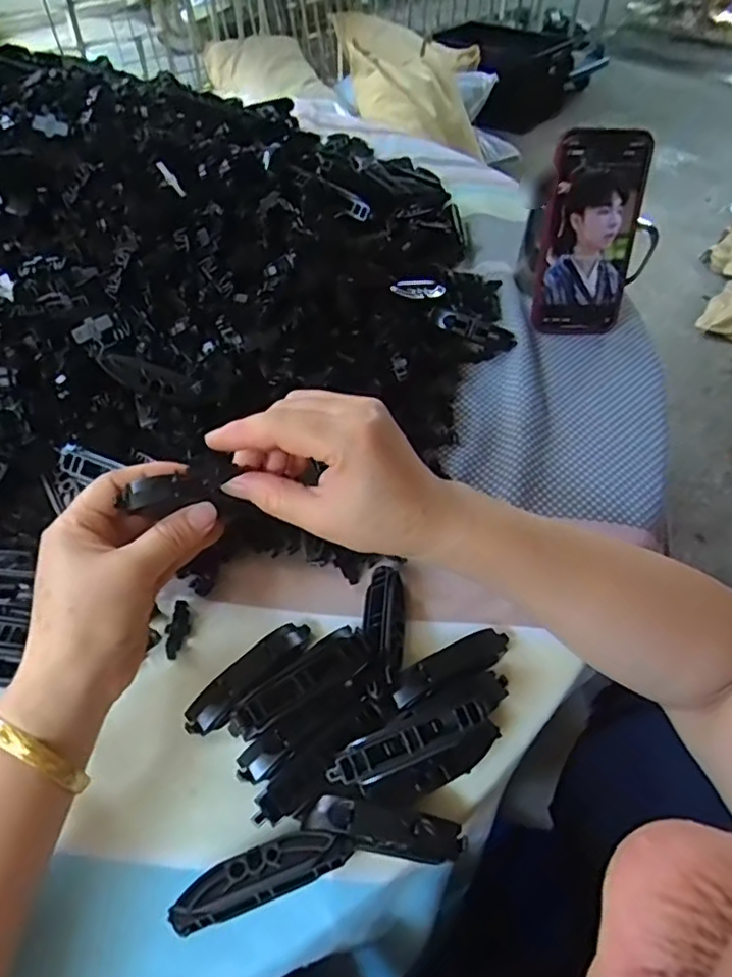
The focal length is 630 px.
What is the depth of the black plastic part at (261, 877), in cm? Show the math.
Edges: (167, 920), (347, 838)
Real size across the view: about 8.9 cm
Size in the image = sqrt((347 - 167)^2 + (920 - 838)^2) = 198 px
Depth = focal length * real size / size in the image = 630 * 8.9 / 198 = 28.3 cm
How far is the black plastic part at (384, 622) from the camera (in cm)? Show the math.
Edges: (395, 561), (386, 681)
Real size across the view: about 6.9 cm
Size in the image = sqrt((395 - 386)^2 + (681 - 561)^2) = 120 px
Depth = focal length * real size / size in the image = 630 * 6.9 / 120 = 36.2 cm
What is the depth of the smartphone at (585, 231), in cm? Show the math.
Edges: (592, 128), (592, 332)
Real size across the view: about 17.0 cm
Size in the image = 332 - 128 = 204 px
Depth = focal length * real size / size in the image = 630 * 17.0 / 204 = 52.5 cm
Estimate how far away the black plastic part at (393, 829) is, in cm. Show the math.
Edges: (308, 814), (464, 849)
Real size across the view: about 7.5 cm
Size in the image = sqrt((464 - 308)^2 + (849 - 814)^2) = 160 px
Depth = focal length * real size / size in the image = 630 * 7.5 / 160 = 29.5 cm
